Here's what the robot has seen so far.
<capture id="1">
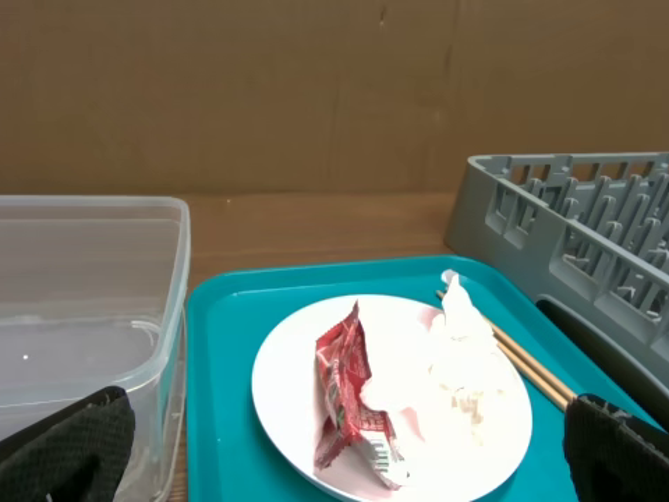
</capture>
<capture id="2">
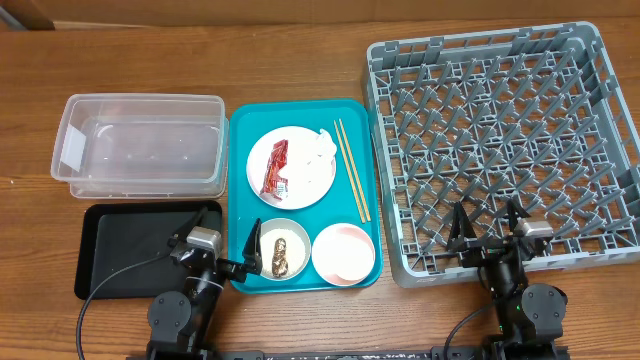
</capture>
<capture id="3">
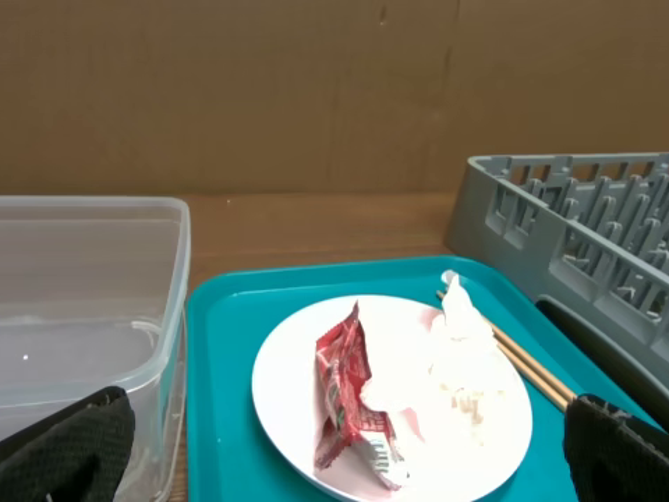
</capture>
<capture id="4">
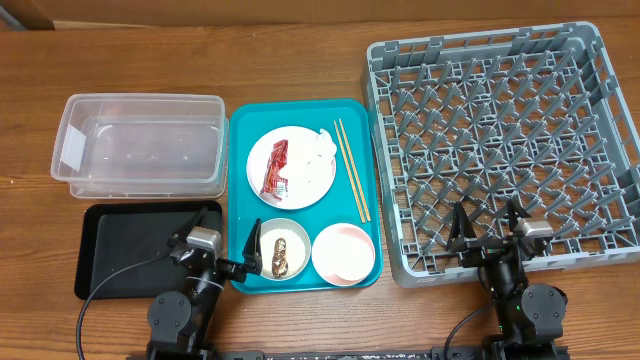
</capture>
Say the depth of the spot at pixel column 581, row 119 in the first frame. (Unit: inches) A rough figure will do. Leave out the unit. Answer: 26
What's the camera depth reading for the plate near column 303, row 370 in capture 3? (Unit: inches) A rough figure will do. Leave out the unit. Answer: 13
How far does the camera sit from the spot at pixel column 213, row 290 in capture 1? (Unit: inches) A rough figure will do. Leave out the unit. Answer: 16
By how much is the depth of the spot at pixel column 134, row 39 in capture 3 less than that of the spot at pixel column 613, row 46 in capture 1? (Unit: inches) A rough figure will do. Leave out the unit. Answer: 5
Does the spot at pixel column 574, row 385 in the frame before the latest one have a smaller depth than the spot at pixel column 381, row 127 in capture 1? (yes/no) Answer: Yes
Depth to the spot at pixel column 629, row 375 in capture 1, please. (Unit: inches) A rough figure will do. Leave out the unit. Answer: 13
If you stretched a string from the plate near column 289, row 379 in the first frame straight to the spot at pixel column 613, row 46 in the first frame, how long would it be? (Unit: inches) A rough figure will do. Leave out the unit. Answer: 26
